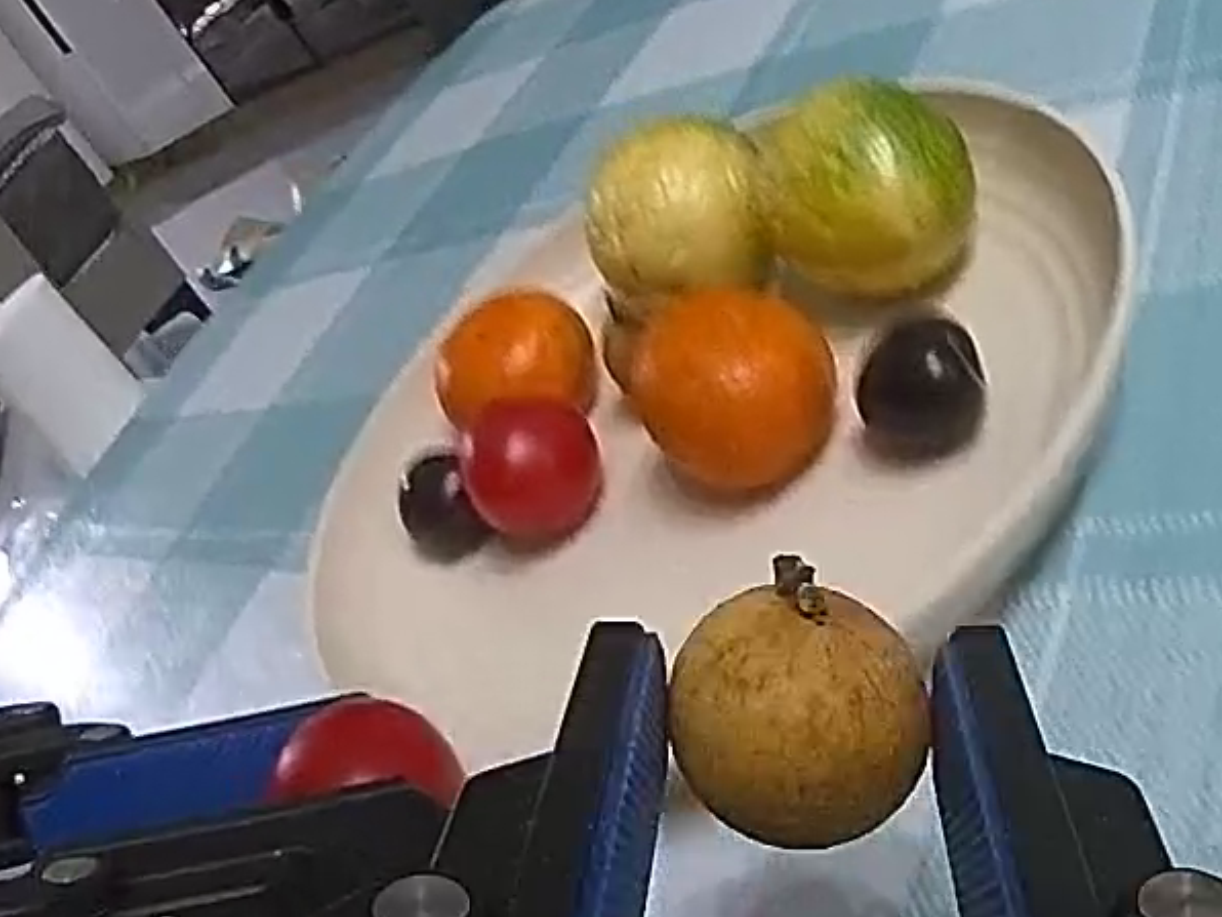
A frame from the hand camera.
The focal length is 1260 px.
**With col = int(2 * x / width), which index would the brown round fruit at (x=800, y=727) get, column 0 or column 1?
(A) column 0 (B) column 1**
B

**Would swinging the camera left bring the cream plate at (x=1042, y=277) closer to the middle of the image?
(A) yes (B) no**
B

